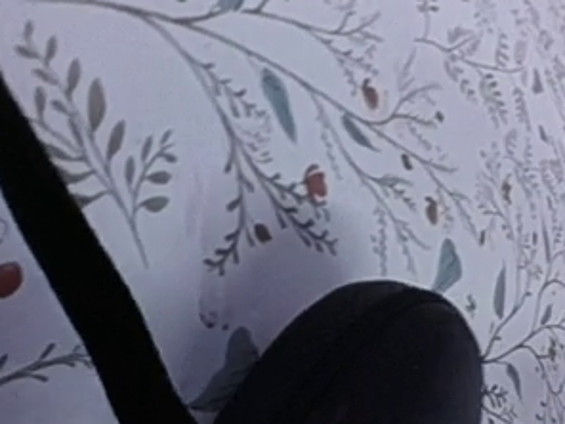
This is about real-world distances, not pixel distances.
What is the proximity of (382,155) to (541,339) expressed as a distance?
7.20 inches

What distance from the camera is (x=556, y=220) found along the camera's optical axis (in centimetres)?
40.0

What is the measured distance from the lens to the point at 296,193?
0.611ft

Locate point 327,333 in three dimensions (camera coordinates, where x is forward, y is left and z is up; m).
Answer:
(0.137, -0.009, -0.026)

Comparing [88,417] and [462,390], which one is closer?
[88,417]

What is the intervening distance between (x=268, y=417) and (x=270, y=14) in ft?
0.391

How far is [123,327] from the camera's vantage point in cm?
13.0

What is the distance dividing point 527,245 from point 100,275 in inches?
10.91

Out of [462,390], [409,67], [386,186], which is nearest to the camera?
[462,390]

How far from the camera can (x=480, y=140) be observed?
12.26 inches

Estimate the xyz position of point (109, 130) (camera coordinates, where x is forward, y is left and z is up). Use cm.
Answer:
(13.8, 3.8, 1.8)

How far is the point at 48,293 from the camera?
120 millimetres

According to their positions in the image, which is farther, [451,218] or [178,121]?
[451,218]

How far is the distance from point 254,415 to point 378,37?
0.535 feet

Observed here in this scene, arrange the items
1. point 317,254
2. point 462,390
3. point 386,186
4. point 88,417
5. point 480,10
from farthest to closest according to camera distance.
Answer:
point 480,10, point 386,186, point 317,254, point 462,390, point 88,417

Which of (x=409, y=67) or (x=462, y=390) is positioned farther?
(x=409, y=67)

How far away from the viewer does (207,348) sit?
15.0 centimetres

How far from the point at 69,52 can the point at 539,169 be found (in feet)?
1.078

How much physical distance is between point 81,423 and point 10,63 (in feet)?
0.235

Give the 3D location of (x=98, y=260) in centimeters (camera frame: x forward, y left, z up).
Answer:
(13.0, 3.8, -1.0)

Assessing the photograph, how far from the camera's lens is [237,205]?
16.7 cm

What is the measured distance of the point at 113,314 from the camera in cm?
12.9

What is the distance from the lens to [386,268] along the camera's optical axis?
0.718 ft
